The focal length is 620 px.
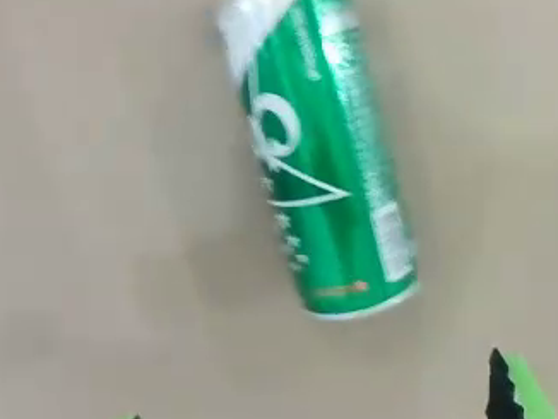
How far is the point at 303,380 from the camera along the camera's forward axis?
0.30 metres

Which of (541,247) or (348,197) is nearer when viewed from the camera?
(348,197)

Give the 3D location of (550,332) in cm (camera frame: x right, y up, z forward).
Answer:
(14.4, -6.4, 30.3)

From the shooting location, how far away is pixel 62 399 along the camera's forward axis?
0.30m

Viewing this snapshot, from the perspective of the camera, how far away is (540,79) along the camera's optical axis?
0.27 m

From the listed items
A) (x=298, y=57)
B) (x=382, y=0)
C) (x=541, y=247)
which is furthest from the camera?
(x=541, y=247)

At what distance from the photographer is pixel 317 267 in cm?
24.4

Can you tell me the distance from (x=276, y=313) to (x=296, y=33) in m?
0.14

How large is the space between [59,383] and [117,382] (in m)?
0.03

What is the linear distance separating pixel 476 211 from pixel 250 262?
11.1 cm

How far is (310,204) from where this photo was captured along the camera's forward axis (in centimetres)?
23.6

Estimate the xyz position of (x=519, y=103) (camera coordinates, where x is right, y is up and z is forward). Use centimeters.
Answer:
(11.4, 5.1, 27.6)

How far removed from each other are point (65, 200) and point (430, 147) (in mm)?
171

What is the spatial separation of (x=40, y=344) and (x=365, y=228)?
17.6 centimetres

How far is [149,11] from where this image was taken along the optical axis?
0.860 ft

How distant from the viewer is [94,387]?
0.30 metres

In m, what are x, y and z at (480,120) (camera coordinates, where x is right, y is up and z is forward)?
(0.094, 0.042, 0.277)

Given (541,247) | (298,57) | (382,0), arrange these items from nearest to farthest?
(298,57)
(382,0)
(541,247)

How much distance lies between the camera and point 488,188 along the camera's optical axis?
0.933 feet

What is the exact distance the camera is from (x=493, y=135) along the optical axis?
279mm
